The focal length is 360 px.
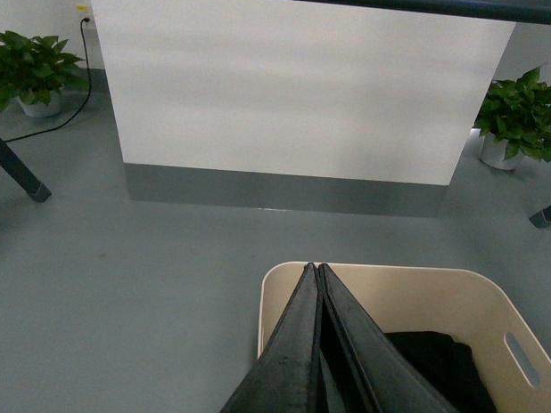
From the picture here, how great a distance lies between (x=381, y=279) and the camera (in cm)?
54.7

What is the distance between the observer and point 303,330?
71 mm

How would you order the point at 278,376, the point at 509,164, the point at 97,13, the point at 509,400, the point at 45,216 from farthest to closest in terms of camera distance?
the point at 509,164 > the point at 45,216 > the point at 97,13 > the point at 509,400 > the point at 278,376

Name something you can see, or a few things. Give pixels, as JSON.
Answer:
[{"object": "hamper", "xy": [423, 288]}]

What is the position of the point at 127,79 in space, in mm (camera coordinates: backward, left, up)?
(-810, 335, 289)

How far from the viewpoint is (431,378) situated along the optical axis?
0.553 metres

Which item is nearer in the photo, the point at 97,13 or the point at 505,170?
the point at 97,13

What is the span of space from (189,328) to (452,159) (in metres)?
0.778

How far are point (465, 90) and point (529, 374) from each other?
613 millimetres

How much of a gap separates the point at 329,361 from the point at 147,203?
39.71 inches

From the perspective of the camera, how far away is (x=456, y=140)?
0.905 metres

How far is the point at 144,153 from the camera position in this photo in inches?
36.59

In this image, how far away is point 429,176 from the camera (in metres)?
0.973

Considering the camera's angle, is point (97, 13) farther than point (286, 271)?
Yes

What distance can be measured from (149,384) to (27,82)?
1.237 m

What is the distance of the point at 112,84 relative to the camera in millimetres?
817

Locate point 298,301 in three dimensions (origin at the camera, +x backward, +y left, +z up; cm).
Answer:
(-8.1, -0.5, -2.2)

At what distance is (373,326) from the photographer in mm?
75
